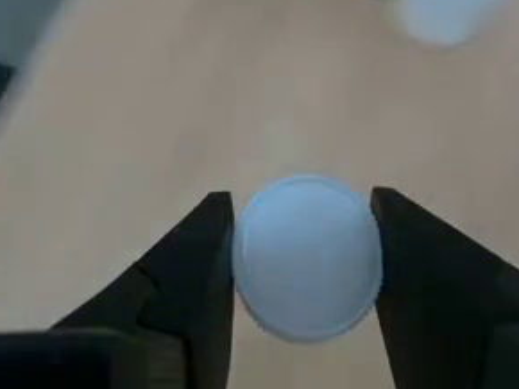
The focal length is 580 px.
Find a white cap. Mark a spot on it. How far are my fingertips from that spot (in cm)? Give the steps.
Where the fingertips would meet: pixel (295, 220), depth ≈ 11.0 cm
White cap: pixel (305, 241), depth ≈ 9.2 cm
Forward = object depth - fingertip depth = 9.2 - 11.0 = -1.8 cm
Right of the fingertips ≈ 0.0 cm
Down from the fingertips ≈ 0.0 cm
Total distance = √(forward² + right² + down²) = √((-1.8)² + 0.0² + 0.0²) = 1.8 cm
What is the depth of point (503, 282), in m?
0.07
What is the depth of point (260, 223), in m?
0.09
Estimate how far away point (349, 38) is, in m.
0.23
